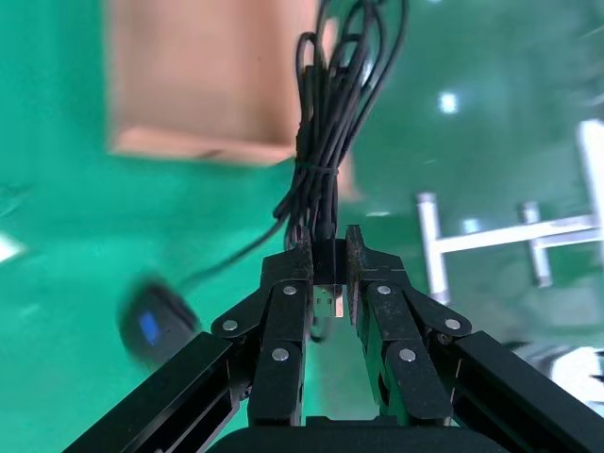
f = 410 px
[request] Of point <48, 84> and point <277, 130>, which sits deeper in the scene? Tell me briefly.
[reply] That's point <277, 130>.
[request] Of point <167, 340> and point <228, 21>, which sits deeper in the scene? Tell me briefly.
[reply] That's point <228, 21>.
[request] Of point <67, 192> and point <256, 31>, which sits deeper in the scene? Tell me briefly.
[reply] That's point <256, 31>.
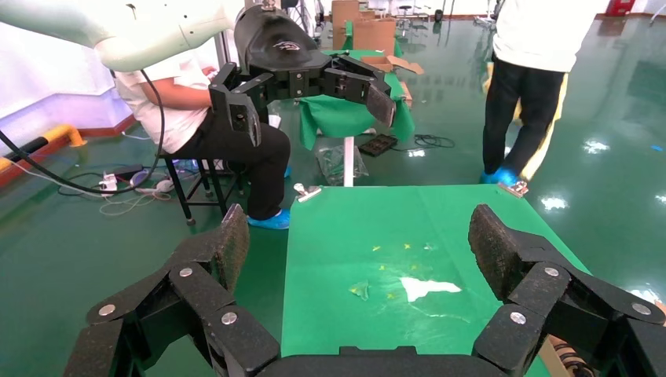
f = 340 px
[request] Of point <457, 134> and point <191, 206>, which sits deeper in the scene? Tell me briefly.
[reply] That's point <457, 134>.
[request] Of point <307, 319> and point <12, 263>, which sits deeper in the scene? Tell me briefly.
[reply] That's point <12, 263>.
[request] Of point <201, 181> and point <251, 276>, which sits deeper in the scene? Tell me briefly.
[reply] That's point <201, 181>.
